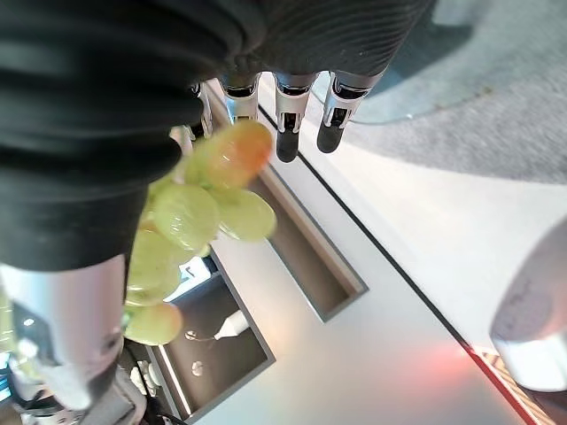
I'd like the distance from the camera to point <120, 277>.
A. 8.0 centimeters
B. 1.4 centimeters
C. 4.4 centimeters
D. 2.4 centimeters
A.
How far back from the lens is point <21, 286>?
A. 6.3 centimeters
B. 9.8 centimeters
A.
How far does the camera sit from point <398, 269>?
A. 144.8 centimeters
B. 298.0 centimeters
A.
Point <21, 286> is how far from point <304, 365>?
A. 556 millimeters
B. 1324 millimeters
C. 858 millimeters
B.
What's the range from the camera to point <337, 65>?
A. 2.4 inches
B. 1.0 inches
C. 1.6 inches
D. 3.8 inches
D.
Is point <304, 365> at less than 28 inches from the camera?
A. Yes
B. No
B.
